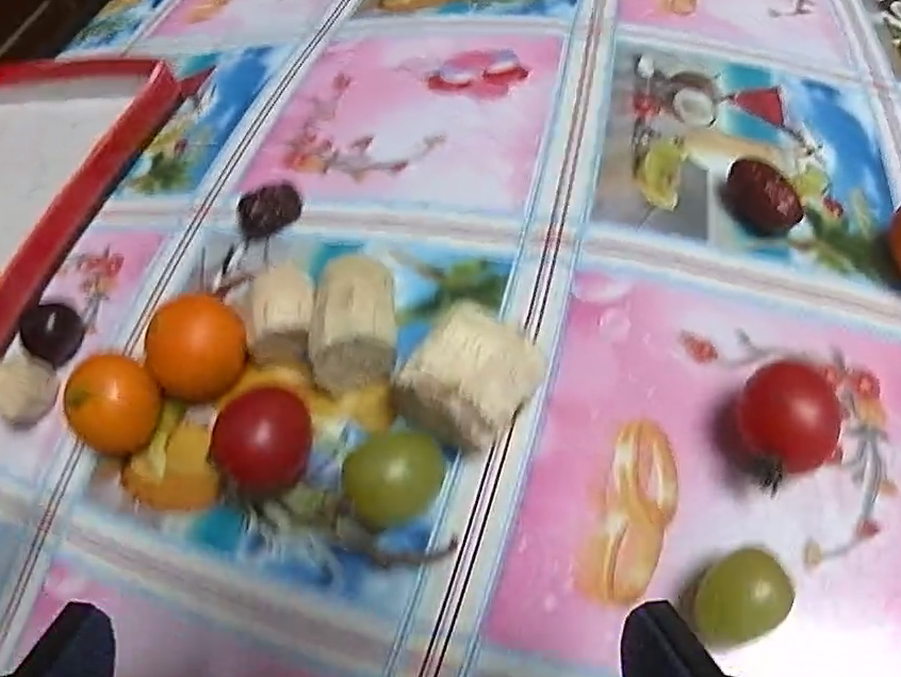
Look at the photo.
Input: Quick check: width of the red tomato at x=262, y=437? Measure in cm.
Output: 2.9 centimeters.
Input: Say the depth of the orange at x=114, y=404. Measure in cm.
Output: 19.6 centimeters.
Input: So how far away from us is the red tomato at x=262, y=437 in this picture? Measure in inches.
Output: 7.0 inches.
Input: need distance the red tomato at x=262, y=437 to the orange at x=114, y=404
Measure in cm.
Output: 5.5 centimeters.
